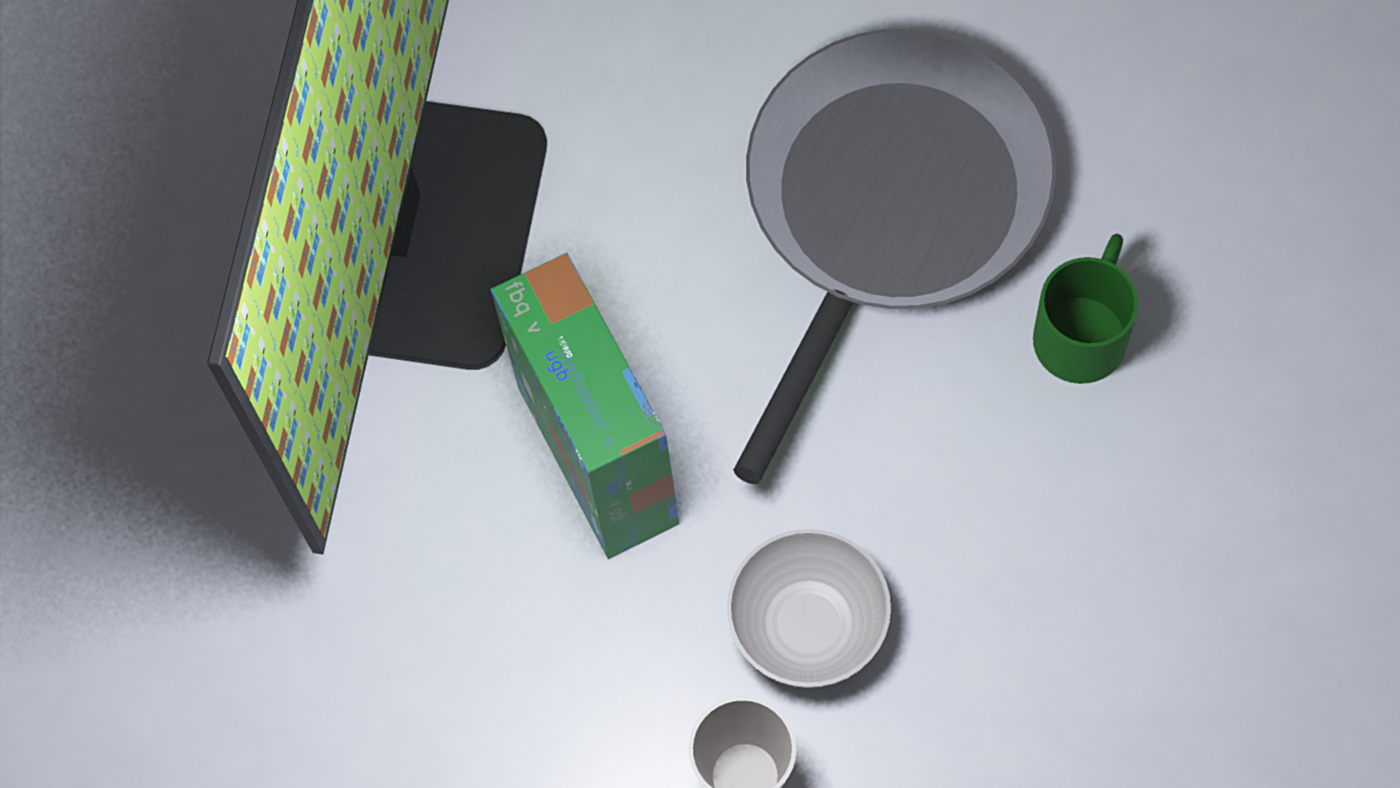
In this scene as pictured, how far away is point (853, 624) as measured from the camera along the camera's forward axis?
2073 mm

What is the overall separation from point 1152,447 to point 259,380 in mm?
722

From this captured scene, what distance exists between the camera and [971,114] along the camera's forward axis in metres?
2.220

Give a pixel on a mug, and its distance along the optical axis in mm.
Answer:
(1085, 317), 2155 mm

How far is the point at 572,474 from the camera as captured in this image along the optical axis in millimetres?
2047

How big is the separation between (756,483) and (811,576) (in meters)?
0.086

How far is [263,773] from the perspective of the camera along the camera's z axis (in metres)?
2.056

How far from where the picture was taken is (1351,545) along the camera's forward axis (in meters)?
2.086

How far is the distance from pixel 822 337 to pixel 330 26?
49.1 cm

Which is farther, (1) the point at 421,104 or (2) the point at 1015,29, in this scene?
(2) the point at 1015,29

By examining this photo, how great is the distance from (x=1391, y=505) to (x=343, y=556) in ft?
2.592

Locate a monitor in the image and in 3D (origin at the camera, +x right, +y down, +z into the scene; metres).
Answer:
[348,232], at (-0.244, -0.112, 1.935)

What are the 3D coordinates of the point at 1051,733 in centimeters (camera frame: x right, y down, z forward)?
(25.7, 24.9, 204.4)

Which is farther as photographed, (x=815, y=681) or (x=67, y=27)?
(x=67, y=27)

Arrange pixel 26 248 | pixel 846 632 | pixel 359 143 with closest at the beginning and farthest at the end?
1. pixel 359 143
2. pixel 846 632
3. pixel 26 248

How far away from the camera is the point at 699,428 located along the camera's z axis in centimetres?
213.9

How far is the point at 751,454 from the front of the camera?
2.052 m

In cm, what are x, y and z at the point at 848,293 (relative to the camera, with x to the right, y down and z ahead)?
(11.4, -7.7, 213.9)

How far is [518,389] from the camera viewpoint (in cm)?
215.6
